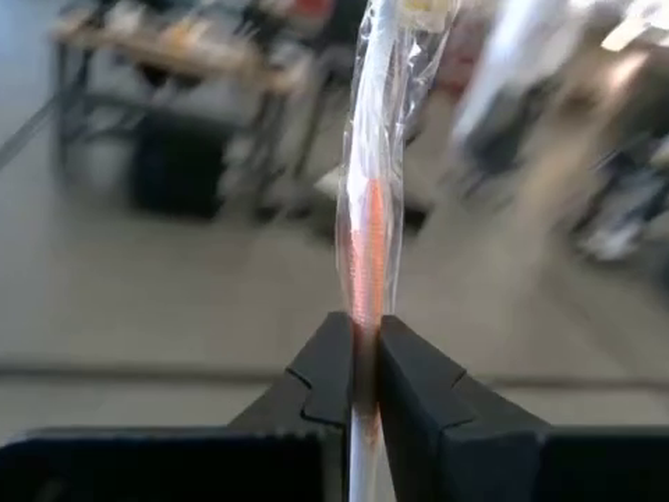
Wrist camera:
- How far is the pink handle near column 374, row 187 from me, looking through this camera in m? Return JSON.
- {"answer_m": 0.11}
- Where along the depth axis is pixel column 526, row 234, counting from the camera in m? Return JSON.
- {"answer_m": 4.01}
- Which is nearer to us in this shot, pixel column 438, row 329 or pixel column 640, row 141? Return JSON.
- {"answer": "pixel column 438, row 329"}
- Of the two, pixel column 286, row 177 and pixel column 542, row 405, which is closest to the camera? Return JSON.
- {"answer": "pixel column 542, row 405"}
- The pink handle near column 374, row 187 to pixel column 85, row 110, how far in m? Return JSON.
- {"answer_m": 2.62}
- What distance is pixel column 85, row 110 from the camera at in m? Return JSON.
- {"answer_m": 2.28}
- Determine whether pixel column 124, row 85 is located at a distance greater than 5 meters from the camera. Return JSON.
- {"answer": false}
